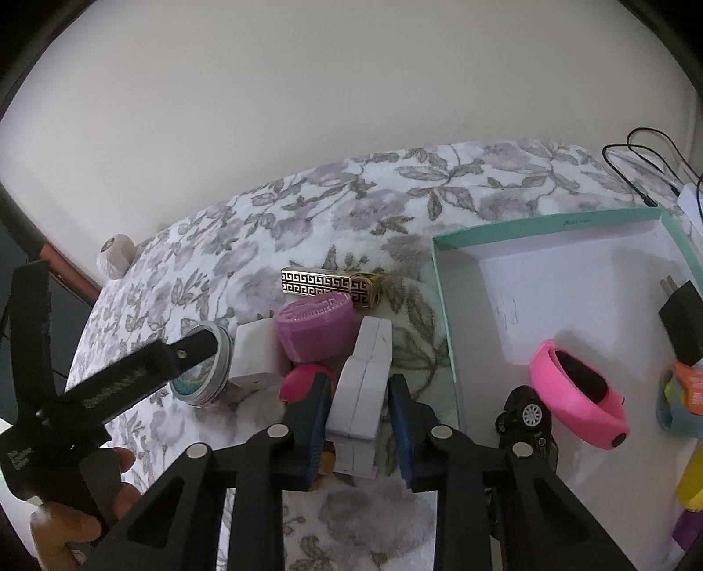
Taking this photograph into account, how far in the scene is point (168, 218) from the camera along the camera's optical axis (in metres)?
0.492

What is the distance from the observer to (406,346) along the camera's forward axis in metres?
0.164

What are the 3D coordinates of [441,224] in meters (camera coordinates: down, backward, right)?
(-0.069, -0.203, 0.069)

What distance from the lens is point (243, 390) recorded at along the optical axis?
0.618ft

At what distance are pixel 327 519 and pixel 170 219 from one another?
64.8cm

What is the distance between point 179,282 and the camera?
0.313 metres

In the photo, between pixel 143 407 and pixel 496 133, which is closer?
pixel 143 407

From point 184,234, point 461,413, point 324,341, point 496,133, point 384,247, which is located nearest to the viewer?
point 461,413

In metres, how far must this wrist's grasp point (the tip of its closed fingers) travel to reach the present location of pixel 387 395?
0.022

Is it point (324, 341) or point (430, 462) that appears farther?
point (324, 341)

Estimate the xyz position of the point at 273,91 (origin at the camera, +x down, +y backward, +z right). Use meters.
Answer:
(-0.290, -0.259, -0.110)

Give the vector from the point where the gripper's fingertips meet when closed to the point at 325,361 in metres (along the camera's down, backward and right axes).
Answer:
(-0.006, -0.031, -0.020)

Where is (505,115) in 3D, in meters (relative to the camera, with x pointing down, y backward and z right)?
(-0.246, -0.238, 0.189)

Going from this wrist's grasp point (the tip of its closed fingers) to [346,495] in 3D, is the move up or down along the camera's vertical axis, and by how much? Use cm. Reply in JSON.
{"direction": "down", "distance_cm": 7.0}

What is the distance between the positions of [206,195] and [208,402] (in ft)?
1.407

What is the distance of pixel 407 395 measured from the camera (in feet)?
0.336

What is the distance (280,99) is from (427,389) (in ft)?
1.240

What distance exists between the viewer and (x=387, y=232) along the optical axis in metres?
0.218

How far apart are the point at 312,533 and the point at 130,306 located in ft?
1.535

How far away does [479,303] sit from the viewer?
0.515 ft

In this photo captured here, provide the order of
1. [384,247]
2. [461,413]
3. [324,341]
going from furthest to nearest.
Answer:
[384,247]
[324,341]
[461,413]

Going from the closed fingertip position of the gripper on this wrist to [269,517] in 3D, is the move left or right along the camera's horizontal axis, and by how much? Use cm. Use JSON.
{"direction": "left", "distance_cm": 2.1}

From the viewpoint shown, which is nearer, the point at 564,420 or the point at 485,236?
the point at 564,420

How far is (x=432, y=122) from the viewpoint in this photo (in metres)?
0.276

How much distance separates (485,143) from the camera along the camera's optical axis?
0.800 ft

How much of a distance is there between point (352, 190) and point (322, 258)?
0.313 ft

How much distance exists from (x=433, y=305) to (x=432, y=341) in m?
0.025
